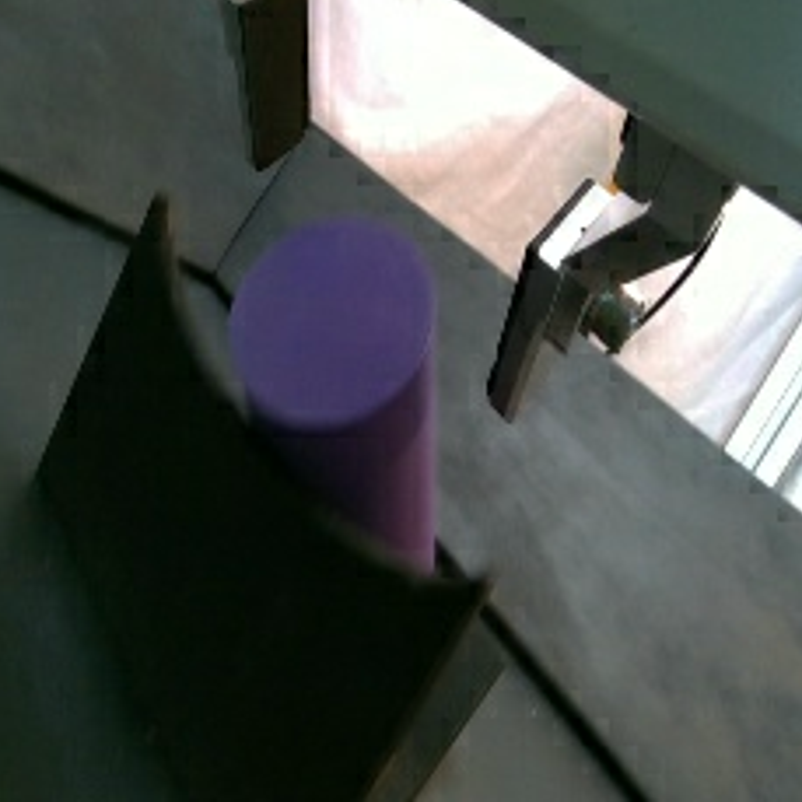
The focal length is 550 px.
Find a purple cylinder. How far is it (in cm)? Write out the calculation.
Pixel: (334, 330)
Edge pixels: (246, 393), (432, 393)
Size in pixels = 432 − 246 = 186 px
Real size ≈ 4.3 cm
Distance from the camera = focal length × real size ÷ size in pixels = 550 × 4.3 ÷ 186 = 12.7 cm
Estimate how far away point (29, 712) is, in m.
0.114
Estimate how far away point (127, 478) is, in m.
0.146
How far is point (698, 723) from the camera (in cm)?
27.9
